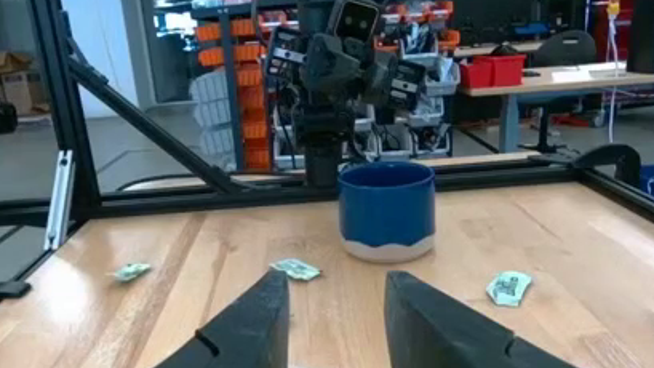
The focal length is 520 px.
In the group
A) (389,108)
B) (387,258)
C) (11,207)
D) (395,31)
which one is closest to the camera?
(387,258)

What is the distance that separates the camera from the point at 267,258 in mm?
577

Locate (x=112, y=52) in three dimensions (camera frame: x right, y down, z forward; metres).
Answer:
(-2.152, -1.323, 5.052)

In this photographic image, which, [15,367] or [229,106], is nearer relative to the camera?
[15,367]

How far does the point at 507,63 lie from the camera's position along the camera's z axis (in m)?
2.24

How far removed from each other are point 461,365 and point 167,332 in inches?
16.42

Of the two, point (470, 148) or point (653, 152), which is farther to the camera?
point (470, 148)

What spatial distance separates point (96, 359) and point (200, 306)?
4.19 inches

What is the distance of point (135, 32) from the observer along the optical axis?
504.4 cm

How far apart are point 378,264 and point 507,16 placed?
173.88 inches

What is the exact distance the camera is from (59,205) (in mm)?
690

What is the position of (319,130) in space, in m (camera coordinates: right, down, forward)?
(-0.013, -0.074, 0.729)

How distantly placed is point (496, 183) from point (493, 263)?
25.2cm

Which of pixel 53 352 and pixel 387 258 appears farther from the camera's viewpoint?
pixel 387 258

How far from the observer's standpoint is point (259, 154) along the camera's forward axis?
295.6cm

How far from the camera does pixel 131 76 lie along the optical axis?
5.12 meters

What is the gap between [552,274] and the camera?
19.71 inches

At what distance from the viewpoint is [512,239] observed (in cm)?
58.7

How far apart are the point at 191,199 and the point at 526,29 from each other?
4290 millimetres

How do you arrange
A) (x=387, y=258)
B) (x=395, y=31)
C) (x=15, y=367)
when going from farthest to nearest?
(x=395, y=31)
(x=387, y=258)
(x=15, y=367)

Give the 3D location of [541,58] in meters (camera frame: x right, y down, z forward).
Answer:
(1.234, -0.723, 3.119)

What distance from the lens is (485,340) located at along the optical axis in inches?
2.91

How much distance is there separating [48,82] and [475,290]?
2.024 feet
